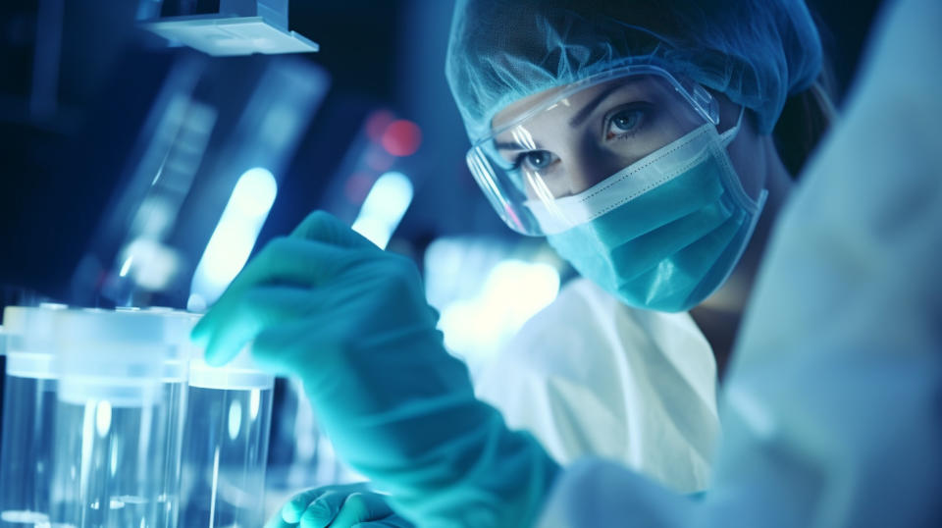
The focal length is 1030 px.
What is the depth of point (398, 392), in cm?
47.1
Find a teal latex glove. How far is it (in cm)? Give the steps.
Location: (379, 377)
Edge pixels: (258, 256), (529, 524)
Span in pixels = sqrt((529 - 258)^2 + (524 - 256)^2) = 381 px
Actual span ≈ 17.7 cm
Depth = focal length * actual span / span in pixels = 1030 * 17.7 / 381 = 47.9 cm
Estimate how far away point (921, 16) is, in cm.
42.9
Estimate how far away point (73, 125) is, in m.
0.685
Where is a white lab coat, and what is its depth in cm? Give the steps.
Location: (610, 387)
Edge pixels: (506, 347), (718, 428)
Span in pixels = sqrt((718 - 506)^2 + (428 - 347)^2) = 227 px
Actual span ≈ 16.6 cm
Depth = focal length * actual span / span in pixels = 1030 * 16.6 / 227 = 75.3 cm
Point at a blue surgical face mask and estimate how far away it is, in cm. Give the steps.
Location: (665, 225)
Edge pixels: (585, 276), (736, 176)
Span in pixels = sqrt((736 - 585)^2 + (276 - 176)^2) = 181 px
Actual span ≈ 11.5 cm
Depth = focal length * actual span / span in pixels = 1030 * 11.5 / 181 = 65.4 cm
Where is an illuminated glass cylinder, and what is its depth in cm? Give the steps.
Location: (226, 446)
Edge pixels: (220, 526), (235, 359)
Span in pixels = sqrt((235 - 220)^2 + (526 - 359)^2) = 168 px
Actual span ≈ 9.4 cm
Depth = focal length * actual span / span in pixels = 1030 * 9.4 / 168 = 57.6 cm
